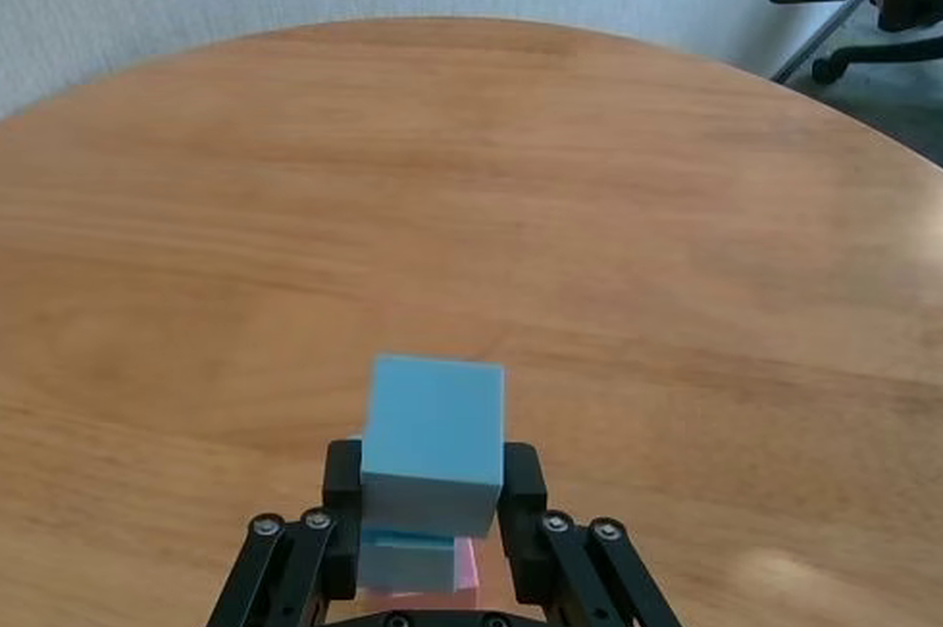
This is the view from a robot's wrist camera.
From this photo, how wide is the light blue block at (433, 441) (mm)? Number only.
29
Give me the depth of the light blue block at (433, 441). (Unit: mm) Number only.
161
